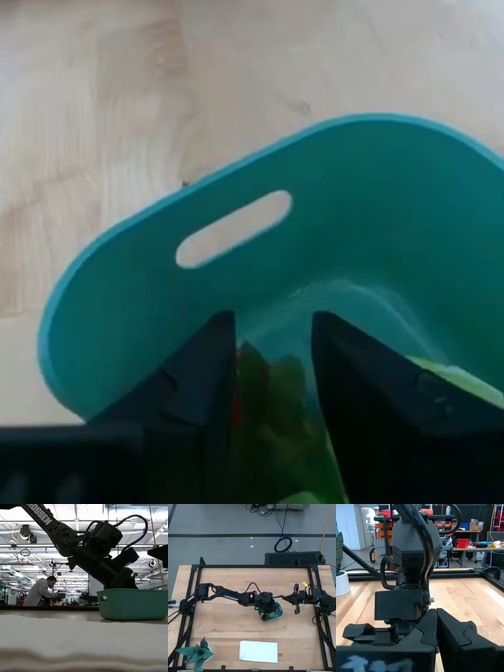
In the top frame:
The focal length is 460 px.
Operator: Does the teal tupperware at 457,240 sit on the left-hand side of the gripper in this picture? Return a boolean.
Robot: False
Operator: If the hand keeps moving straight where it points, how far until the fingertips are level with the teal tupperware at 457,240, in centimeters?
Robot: About 1.2 cm.
